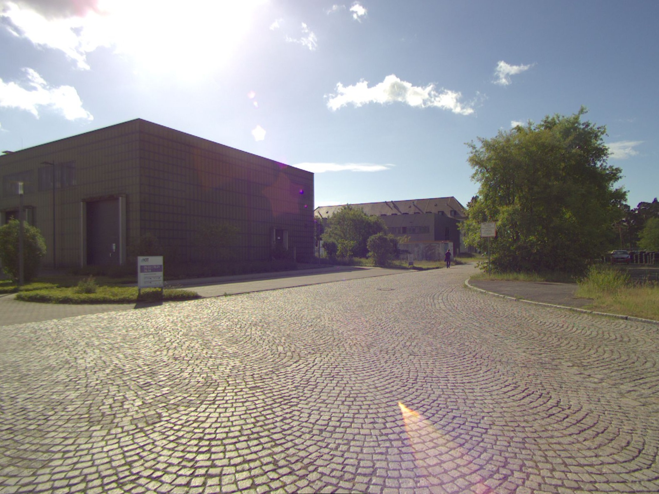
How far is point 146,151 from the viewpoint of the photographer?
28763 millimetres

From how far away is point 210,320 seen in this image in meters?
9.03

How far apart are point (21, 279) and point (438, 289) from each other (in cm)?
1823

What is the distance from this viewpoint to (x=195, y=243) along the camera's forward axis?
2862 cm

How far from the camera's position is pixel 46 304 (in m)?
11.4

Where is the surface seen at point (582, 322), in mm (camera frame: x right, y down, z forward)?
(5393, 1560, 8621)

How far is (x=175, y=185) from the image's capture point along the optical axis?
30.9 meters

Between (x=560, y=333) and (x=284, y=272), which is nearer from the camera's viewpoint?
(x=560, y=333)

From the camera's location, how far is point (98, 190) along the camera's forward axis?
30.5 meters

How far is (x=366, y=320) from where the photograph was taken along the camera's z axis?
29.8ft

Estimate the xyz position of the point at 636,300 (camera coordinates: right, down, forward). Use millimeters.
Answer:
(7993, 1333, 10505)

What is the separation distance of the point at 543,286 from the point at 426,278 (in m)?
6.19

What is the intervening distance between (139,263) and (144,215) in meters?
17.0

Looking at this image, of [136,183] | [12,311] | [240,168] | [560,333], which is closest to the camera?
[560,333]

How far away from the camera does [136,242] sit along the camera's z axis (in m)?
22.7

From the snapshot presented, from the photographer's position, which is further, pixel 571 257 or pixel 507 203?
pixel 507 203

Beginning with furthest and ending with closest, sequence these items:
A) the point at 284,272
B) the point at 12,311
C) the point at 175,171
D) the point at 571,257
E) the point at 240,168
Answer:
the point at 240,168 → the point at 175,171 → the point at 284,272 → the point at 571,257 → the point at 12,311

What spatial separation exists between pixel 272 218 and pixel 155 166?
13.9 m

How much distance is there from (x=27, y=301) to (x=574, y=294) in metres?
16.5

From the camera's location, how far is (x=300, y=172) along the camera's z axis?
46001 millimetres

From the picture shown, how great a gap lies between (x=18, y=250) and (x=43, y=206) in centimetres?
2196

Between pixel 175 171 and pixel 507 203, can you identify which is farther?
pixel 175 171

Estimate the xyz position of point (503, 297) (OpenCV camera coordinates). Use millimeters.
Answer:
(5528, 1564, 12886)
